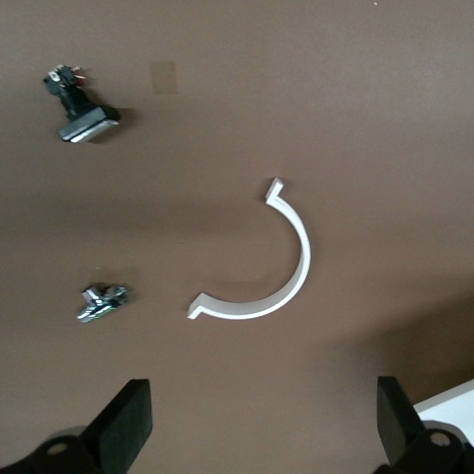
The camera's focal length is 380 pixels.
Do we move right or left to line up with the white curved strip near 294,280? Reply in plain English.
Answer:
With respect to the fingers, the white curved strip near 294,280 is located on the right.
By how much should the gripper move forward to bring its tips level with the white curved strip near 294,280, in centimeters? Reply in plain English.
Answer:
Only counting the approach direction, the white curved strip near 294,280 is forward of the fingertip plane by 29.7 cm.
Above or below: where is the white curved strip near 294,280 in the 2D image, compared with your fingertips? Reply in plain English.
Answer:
The white curved strip near 294,280 appears above the fingertips in the 2D image.
